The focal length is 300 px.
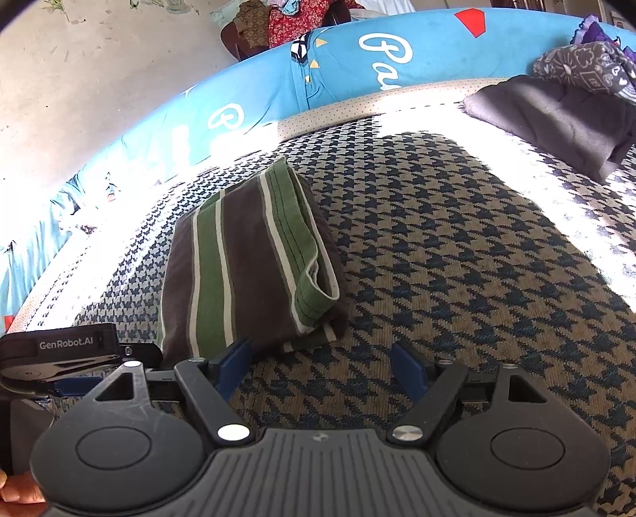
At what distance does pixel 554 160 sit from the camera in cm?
21.9

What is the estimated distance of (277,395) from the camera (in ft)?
0.56

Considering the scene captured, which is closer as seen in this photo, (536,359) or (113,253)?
(536,359)

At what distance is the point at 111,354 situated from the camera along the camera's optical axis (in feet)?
0.44

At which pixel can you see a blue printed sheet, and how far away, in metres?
(358, 60), 0.398 metres

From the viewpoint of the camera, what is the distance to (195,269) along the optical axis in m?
0.24

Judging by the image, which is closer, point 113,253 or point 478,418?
point 478,418

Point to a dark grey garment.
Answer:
(557,119)

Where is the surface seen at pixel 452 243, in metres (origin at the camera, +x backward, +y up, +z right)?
(-0.206, 0.025, 0.100)

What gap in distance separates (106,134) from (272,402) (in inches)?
44.63

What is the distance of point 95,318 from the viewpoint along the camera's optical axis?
32.4 cm

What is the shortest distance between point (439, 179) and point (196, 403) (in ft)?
0.91

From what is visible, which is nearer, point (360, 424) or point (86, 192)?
point (360, 424)

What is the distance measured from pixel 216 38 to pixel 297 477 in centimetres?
183.9

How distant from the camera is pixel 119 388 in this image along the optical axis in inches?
2.84

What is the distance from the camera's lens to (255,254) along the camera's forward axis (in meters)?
0.22

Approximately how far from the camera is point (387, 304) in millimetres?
191

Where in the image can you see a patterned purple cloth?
(588, 68)

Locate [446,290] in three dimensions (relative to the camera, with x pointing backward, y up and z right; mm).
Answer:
(-180, -8, 83)

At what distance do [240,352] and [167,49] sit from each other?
150.2 centimetres
